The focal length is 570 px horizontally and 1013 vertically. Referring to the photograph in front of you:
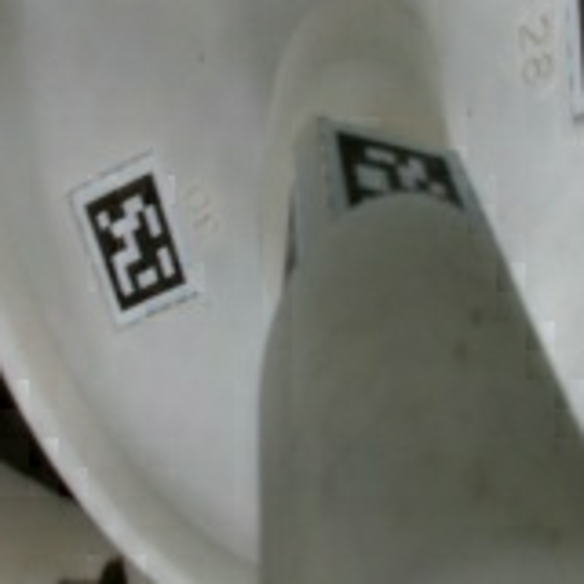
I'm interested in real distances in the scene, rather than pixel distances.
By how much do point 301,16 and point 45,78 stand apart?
65 mm

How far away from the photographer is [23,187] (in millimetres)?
159

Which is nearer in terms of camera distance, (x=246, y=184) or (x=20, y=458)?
(x=246, y=184)

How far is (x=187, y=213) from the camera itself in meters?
0.159

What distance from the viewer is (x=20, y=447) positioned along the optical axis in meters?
0.195

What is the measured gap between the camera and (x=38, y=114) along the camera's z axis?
0.501 feet

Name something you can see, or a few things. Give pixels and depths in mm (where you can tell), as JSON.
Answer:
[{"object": "post", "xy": [406, 388]}, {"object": "disc", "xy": [23, 133], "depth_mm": 154}]

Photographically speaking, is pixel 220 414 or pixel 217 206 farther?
pixel 220 414

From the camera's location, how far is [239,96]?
14.7cm

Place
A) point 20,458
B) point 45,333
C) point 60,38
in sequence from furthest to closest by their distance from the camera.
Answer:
point 20,458 > point 45,333 > point 60,38

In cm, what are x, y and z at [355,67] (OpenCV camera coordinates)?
(1.4, -2.8, 12.8)

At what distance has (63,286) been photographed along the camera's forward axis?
0.553 ft

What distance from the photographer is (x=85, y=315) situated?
17.2cm

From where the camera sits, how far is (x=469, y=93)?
140 millimetres

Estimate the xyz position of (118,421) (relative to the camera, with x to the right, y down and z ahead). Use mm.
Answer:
(-53, 22, 180)

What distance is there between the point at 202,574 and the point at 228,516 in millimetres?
13

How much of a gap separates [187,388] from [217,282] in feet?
0.080
